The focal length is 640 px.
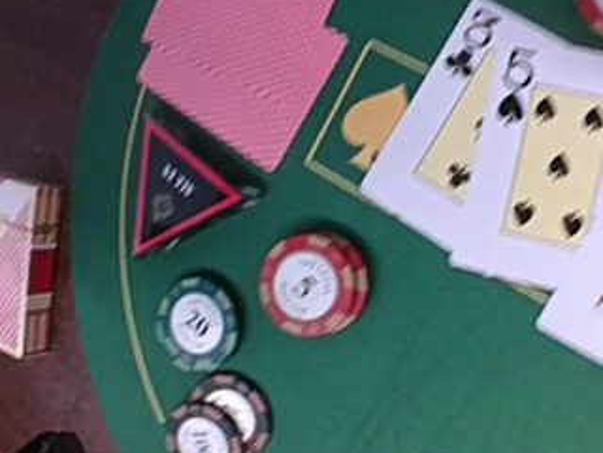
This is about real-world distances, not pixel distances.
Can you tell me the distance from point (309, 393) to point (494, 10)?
0.557ft

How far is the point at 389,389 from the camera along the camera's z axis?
0.247m

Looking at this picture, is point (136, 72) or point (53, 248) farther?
point (53, 248)

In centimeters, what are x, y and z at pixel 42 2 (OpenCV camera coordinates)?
(-14.9, -12.2, 32.7)

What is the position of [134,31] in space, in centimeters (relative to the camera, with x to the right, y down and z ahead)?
(-8.3, -9.3, 29.6)

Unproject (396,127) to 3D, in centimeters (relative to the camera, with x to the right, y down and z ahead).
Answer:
(3.7, -3.8, 24.3)

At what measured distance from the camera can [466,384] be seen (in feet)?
0.769

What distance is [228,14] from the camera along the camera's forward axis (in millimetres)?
272

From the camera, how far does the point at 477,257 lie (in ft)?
0.759

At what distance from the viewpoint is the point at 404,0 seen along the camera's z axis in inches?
9.44

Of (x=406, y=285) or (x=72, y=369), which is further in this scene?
(x=72, y=369)

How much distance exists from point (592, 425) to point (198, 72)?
0.722ft

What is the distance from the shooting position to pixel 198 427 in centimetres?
27.7

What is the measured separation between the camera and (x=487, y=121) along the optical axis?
228mm

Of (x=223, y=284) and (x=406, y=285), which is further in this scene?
(x=223, y=284)

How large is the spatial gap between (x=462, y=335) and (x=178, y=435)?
0.450 feet

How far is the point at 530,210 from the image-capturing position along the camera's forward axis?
0.222m

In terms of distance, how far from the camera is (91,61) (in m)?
0.310

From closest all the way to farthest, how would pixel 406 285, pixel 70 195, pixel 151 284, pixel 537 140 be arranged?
pixel 537 140 → pixel 406 285 → pixel 151 284 → pixel 70 195

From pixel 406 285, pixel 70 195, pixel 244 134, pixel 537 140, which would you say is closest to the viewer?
pixel 537 140

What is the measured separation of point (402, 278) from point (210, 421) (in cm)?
10.8

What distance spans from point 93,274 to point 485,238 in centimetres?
18.9

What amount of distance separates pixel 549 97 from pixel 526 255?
0.059 m
